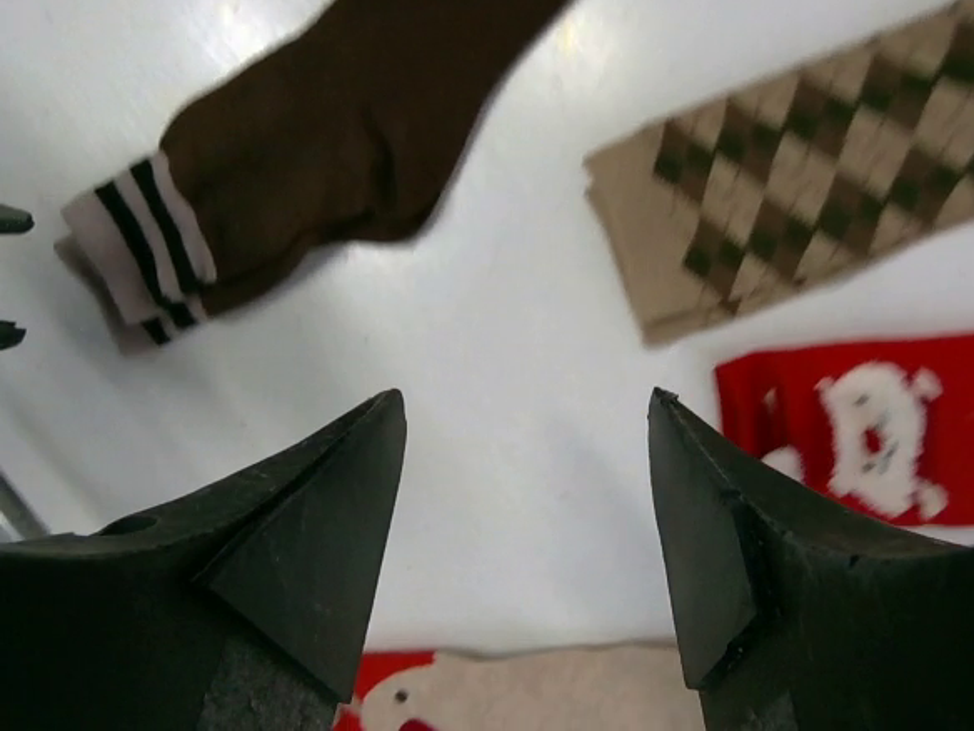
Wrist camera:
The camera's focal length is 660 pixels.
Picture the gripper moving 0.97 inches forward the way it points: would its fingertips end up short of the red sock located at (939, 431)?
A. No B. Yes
B

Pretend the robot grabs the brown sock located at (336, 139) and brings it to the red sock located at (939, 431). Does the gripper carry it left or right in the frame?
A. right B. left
A

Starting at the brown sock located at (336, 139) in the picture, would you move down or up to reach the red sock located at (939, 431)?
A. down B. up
A

